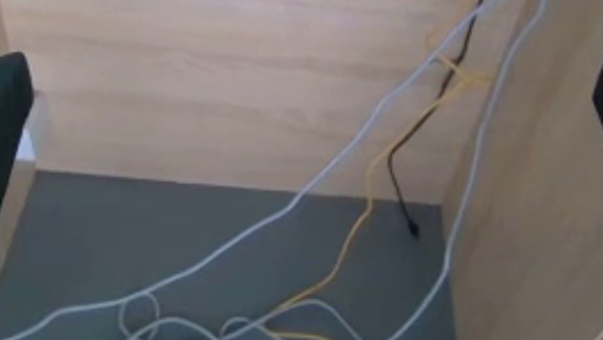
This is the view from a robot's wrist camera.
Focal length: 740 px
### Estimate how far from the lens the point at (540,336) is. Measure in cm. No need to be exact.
97

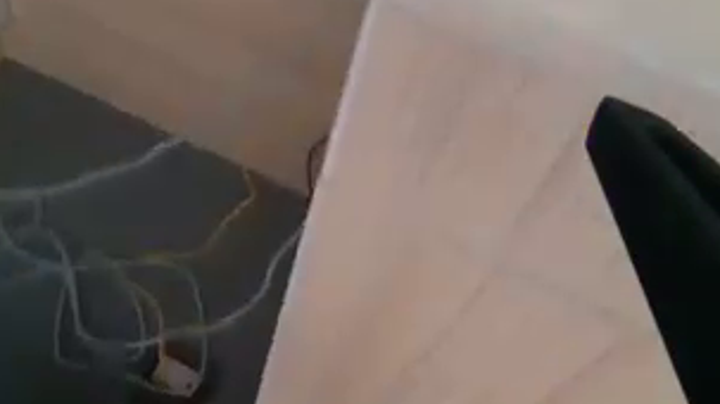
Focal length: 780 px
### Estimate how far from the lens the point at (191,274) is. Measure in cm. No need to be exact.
127

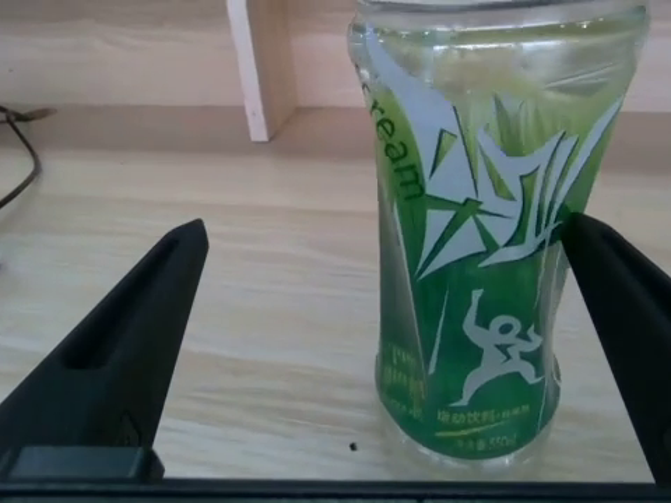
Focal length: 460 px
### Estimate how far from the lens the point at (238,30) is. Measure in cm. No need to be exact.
40

